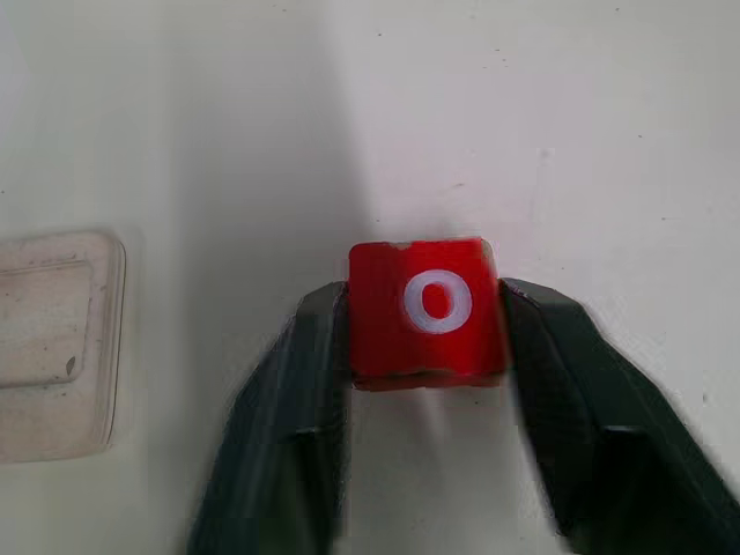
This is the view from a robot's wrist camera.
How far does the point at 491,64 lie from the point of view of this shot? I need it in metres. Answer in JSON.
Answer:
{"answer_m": 0.136}
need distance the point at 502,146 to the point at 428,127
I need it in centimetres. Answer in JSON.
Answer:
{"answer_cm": 2.2}
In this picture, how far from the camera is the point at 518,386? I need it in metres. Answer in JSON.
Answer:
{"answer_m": 0.089}
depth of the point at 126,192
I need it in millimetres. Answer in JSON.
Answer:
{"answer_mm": 130}
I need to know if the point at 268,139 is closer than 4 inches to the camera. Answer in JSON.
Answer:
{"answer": false}
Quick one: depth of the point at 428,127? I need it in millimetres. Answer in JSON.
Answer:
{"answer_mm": 131}
